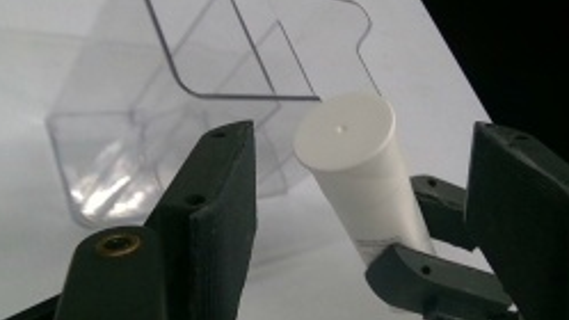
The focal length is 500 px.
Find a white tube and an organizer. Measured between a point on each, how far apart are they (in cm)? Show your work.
White tube: pixel (348, 147), depth: about 12.0 cm
Organizer: pixel (222, 46), depth: about 22.9 cm
Gap across the image: about 7.3 cm
Depth gap = 22.9 - 12.0 = 10.9 cm
Straight-line distance = sqrt(gap across the image^2 + depth gap^2) = sqrt(7.3^2 + 10.9^2) = 13.1 cm
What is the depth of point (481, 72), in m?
1.050
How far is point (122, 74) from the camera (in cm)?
17.6
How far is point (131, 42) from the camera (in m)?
0.168
